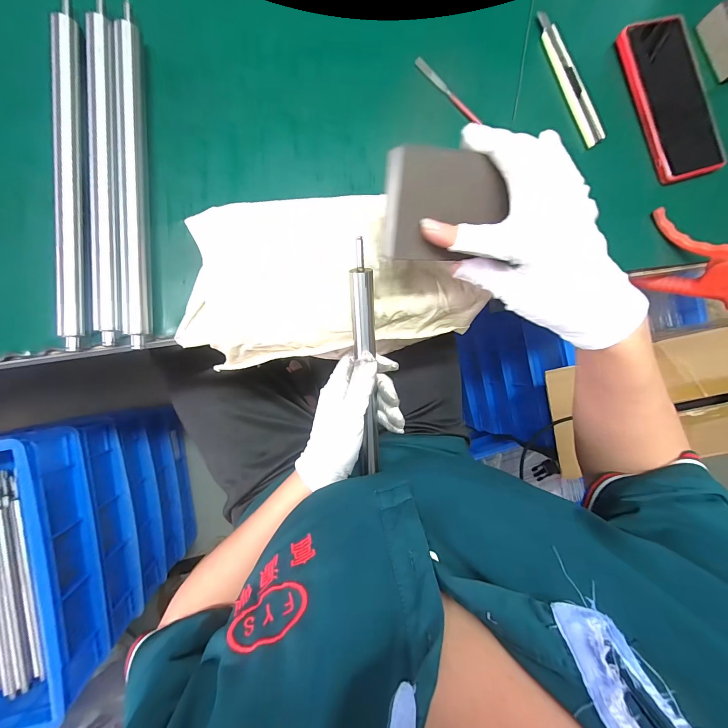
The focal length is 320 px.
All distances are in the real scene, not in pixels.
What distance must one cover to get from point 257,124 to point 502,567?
38.0 centimetres

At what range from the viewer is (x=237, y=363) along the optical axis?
29.8cm

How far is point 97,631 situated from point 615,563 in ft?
2.434

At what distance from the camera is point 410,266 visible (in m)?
0.286

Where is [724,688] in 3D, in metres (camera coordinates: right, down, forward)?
(0.152, 0.137, 0.136)

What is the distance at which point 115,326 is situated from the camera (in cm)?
24.3

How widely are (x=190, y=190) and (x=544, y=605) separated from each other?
36.4 centimetres

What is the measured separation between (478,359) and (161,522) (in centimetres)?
88.2

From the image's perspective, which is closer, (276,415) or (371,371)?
(371,371)

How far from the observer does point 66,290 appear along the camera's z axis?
23.5 centimetres

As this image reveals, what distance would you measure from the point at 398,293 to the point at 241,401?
26.2cm

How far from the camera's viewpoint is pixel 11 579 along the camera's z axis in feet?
1.494

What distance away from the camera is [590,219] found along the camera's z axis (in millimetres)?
222

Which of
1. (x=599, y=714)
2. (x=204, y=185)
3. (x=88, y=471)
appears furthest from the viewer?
(x=88, y=471)

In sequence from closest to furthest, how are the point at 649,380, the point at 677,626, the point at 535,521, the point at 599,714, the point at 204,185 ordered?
1. the point at 599,714
2. the point at 677,626
3. the point at 535,521
4. the point at 649,380
5. the point at 204,185

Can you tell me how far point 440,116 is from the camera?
294 mm

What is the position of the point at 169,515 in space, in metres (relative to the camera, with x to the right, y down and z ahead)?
(-0.482, 0.375, 0.797)

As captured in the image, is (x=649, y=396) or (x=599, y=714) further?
(x=649, y=396)

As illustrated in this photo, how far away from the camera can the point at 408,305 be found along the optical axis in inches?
11.30

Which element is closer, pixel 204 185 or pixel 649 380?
pixel 649 380

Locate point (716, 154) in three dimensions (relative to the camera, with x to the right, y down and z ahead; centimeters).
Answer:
(36.1, -21.5, 33.0)

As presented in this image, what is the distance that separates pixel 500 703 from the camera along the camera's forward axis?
0.144 m

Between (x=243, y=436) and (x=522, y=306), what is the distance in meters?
0.354
